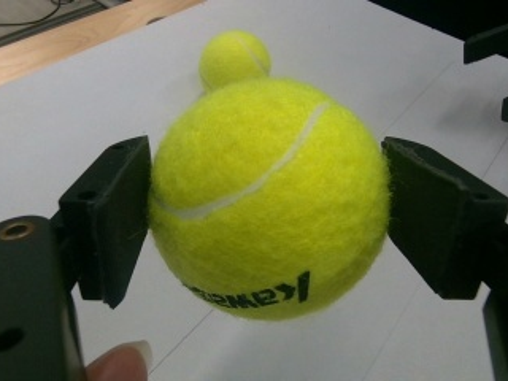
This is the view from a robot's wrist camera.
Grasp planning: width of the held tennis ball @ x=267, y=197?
To fit around the held tennis ball @ x=267, y=197, the fingers should spread 6.7 cm.
